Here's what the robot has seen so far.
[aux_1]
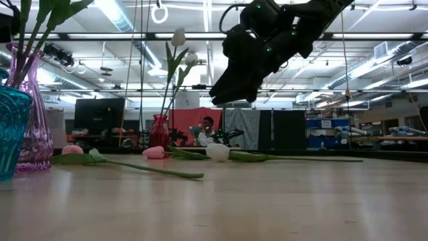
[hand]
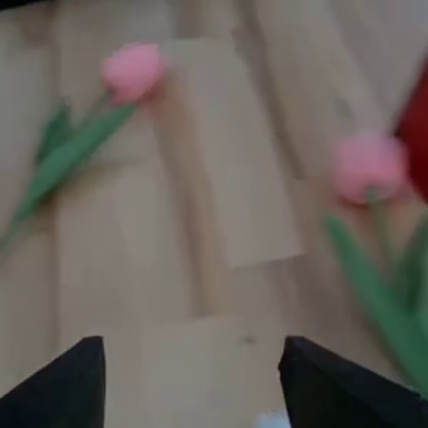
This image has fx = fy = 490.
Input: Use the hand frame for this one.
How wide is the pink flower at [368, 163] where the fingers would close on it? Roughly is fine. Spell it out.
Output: four centimetres
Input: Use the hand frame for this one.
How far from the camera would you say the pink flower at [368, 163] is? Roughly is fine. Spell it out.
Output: twenty-five centimetres
